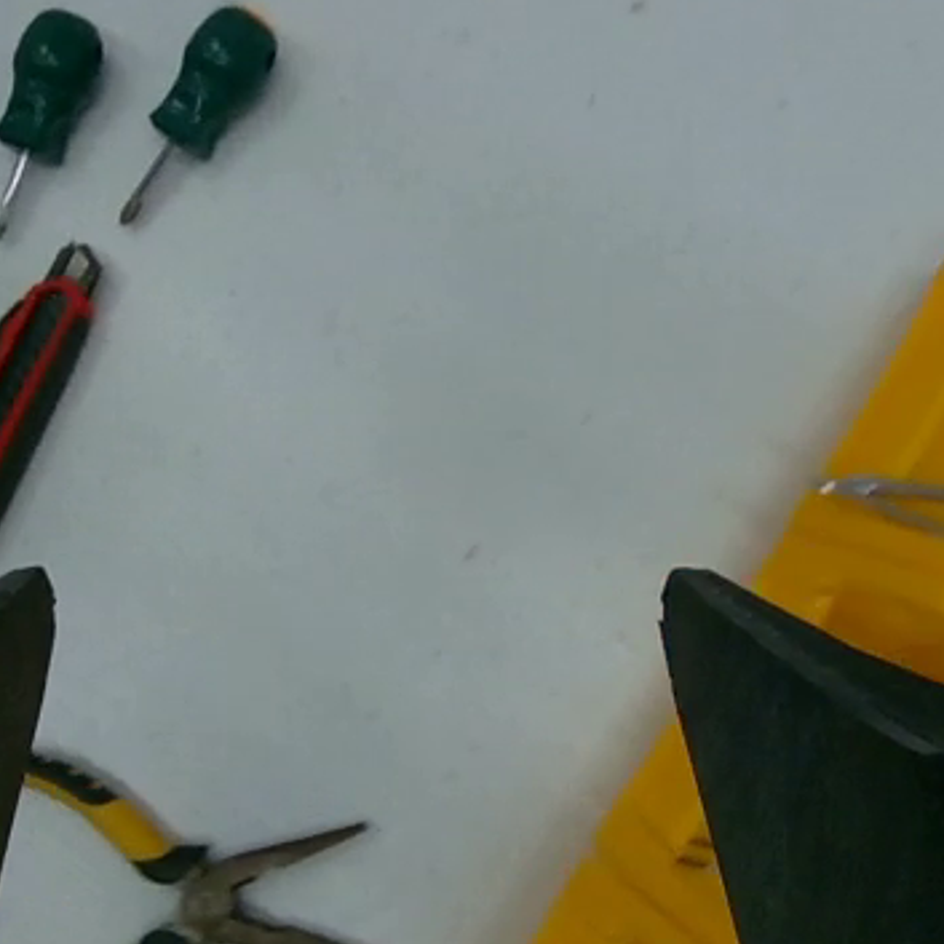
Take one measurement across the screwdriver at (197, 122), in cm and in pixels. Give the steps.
Physical size ≈ 2.7 cm
Edges: (159, 104), (222, 135)
Size in pixels = √((222 - 159)² + (135 - 104)²) = 70 px
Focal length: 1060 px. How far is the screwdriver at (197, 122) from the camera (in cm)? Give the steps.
Distance = focal length · physical size / size in pixels = 1060 · 2.7 / 70 = 40.9 cm
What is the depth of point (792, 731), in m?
0.106
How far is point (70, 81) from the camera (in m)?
0.422
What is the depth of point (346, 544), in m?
0.384
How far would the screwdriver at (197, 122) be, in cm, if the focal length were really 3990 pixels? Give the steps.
Distance = focal length · physical size / size in pixels = 3990 · 2.7 / 70 = 153.9 cm
